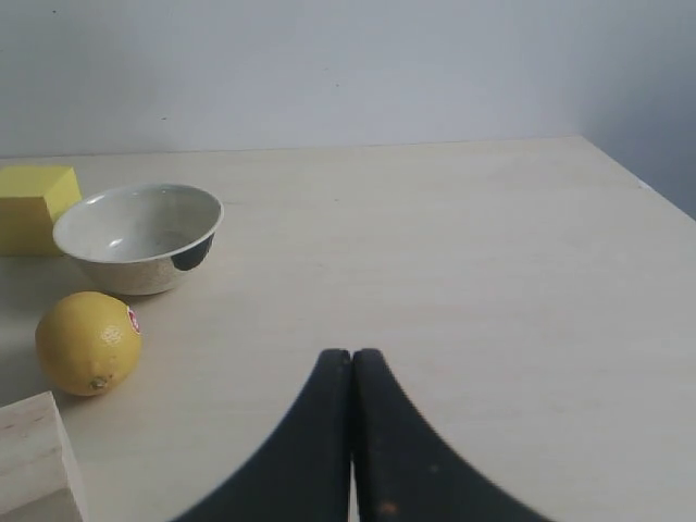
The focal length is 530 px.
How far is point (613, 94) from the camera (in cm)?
70.5
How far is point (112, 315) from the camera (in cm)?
33.0
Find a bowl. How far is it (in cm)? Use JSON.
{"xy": [136, 238], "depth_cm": 47.4}
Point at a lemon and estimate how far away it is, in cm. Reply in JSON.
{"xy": [88, 336], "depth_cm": 31.6}
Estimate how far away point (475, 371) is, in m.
0.366
